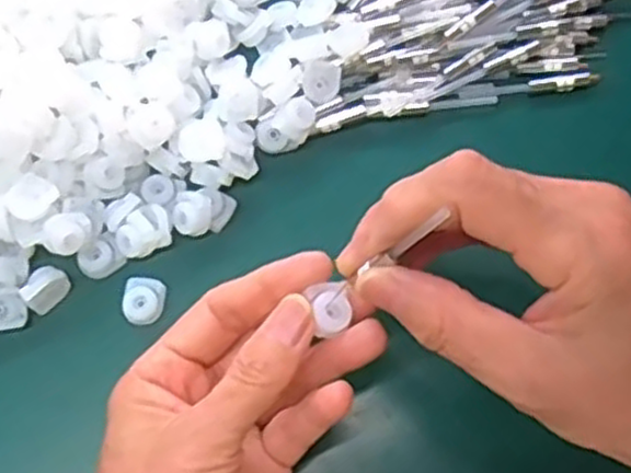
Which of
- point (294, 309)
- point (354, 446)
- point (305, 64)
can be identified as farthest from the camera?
point (305, 64)

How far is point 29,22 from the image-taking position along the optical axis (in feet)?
1.104

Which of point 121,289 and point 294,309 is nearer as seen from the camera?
point 294,309

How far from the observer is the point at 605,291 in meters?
0.214

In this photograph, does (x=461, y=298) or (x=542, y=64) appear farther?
(x=542, y=64)

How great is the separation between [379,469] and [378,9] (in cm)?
20.0

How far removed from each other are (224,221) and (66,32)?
0.103 metres

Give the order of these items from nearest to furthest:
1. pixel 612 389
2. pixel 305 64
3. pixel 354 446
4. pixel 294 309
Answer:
pixel 612 389 → pixel 294 309 → pixel 354 446 → pixel 305 64

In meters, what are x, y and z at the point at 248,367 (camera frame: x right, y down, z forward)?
(-0.022, 0.042, 0.261)

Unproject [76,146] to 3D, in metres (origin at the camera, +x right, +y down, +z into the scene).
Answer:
(-0.098, -0.037, 0.329)

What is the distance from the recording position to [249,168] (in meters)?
0.344

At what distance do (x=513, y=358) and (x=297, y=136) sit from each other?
0.499 feet

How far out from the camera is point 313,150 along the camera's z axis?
352mm

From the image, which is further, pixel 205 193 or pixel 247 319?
pixel 205 193

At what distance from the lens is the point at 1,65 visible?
0.328 m

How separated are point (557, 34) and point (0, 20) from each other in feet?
0.801

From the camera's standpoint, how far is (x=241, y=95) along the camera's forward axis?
34.3 centimetres

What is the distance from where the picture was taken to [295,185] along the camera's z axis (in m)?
0.350

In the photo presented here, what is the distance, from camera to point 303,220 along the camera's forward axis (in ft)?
1.152

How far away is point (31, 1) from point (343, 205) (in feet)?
0.516

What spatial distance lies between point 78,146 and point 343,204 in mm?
114

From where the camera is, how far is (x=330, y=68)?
13.85 inches

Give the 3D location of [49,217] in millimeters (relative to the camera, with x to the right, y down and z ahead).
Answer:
(-106, -8, 323)
